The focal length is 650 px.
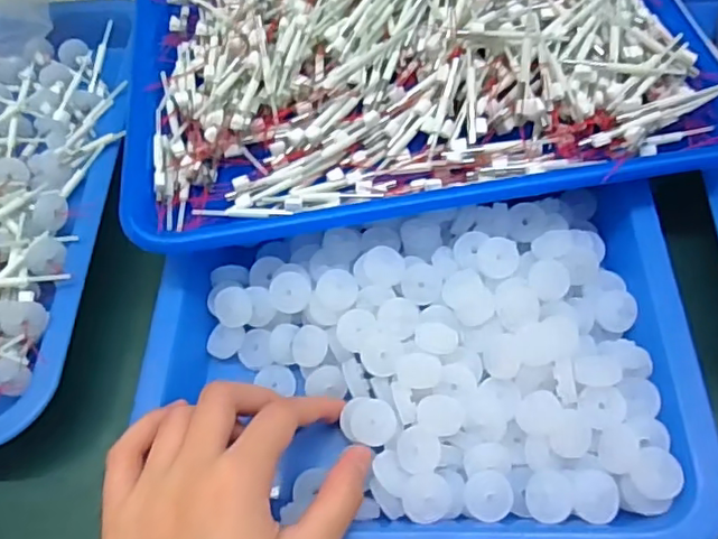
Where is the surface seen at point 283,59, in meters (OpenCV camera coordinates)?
(-0.043, -0.120, 0.367)

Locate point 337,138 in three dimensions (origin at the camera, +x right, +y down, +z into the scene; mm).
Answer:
(-12, -73, 356)

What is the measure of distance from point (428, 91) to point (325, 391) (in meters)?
0.173

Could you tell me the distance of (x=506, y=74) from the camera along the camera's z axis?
0.357 m

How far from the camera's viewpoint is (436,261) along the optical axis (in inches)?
13.24

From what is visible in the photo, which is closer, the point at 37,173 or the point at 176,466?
the point at 176,466

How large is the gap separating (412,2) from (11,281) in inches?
10.78

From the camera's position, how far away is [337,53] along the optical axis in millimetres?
370

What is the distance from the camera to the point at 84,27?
1.514 feet

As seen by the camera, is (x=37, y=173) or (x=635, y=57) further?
(x=37, y=173)

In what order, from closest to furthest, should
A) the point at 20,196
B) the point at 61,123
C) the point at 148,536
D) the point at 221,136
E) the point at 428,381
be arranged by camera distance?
1. the point at 148,536
2. the point at 428,381
3. the point at 221,136
4. the point at 20,196
5. the point at 61,123

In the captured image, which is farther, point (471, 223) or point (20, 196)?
point (20, 196)

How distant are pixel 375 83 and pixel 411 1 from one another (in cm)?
5.6

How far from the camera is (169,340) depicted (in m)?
0.329

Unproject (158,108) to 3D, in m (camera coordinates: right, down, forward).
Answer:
(-0.114, -0.092, 0.369)

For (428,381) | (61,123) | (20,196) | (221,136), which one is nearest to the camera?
(428,381)

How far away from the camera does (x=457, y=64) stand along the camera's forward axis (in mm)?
353

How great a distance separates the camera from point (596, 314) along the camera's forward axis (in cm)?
32.3

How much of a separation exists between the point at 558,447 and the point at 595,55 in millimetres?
216

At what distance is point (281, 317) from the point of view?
13.63 inches

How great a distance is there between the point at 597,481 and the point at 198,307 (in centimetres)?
21.3

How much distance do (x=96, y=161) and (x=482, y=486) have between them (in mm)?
286

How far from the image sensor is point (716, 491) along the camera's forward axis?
0.871ft
